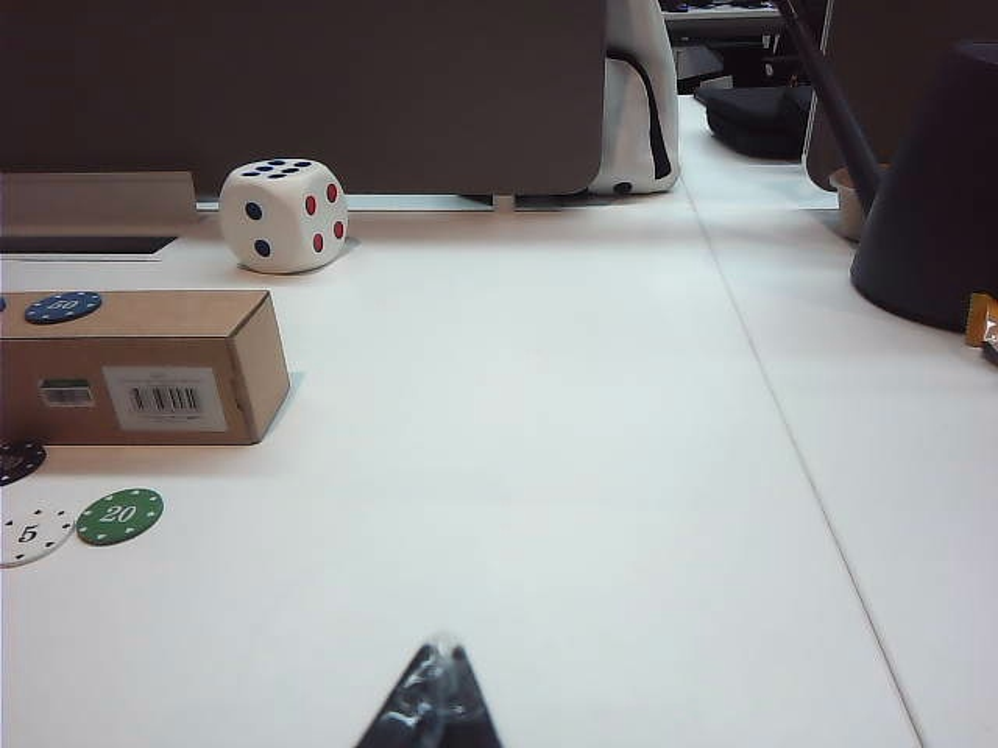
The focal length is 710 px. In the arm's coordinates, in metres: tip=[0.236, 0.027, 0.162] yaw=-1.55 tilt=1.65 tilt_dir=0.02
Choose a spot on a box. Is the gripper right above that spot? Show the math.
Box: pixel (161, 366)
Spot straight below the gripper: below the image
Offset right in the image ≈ -0.184 m
Offset up in the image ≈ 0.263 m
Image right, in the arm's axes = (cos(yaw), sin(yaw)) = (cos(-1.55), sin(-1.55)) = (0.021, -1.000)
Image up, in the arm's axes = (-sin(yaw), cos(yaw)) = (1.000, 0.021)
Move = offset right * image right + offset up * image up = -0.184 * (0.021, -1.000) + 0.263 * (1.000, 0.021) = (0.259, 0.190) m
Goal = tip + move = (0.236, 0.027) + (0.259, 0.190) = (0.495, 0.217) m
Length of the move = sqrt(0.259^2 + 0.190^2) = 0.321 m
Lined up (within 0.02 m)? 0.321 >= 0.02, so no
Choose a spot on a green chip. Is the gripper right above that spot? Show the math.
Green chip: pixel (122, 515)
Spot straight below the gripper: below the image
Offset right in the image ≈ -0.189 m
Offset up in the image ≈ 0.205 m
Image right, in the arm's axes = (cos(yaw), sin(yaw)) = (cos(-1.55), sin(-1.55)) = (0.021, -1.000)
Image up, in the arm's axes = (-sin(yaw), cos(yaw)) = (1.000, 0.021)
Move = offset right * image right + offset up * image up = -0.189 * (0.021, -1.000) + 0.205 * (1.000, 0.021) = (0.201, 0.193) m
Goal = tip + move = (0.236, 0.027) + (0.201, 0.193) = (0.437, 0.220) m
Length of the move = sqrt(0.201^2 + 0.193^2) = 0.279 m
Lined up (within 0.02 m)? 0.279 >= 0.02, so no
